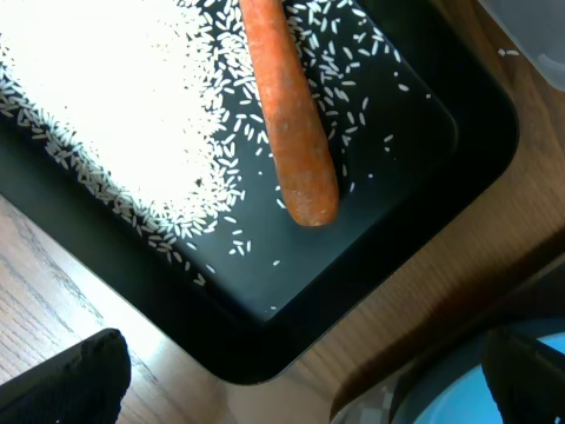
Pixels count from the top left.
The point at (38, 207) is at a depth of 17.9 cm.
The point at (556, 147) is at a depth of 20.4 cm.
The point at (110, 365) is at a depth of 9.3 cm.
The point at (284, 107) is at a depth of 17.7 cm.
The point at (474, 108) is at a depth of 17.9 cm.
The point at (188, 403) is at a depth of 23.8 cm.
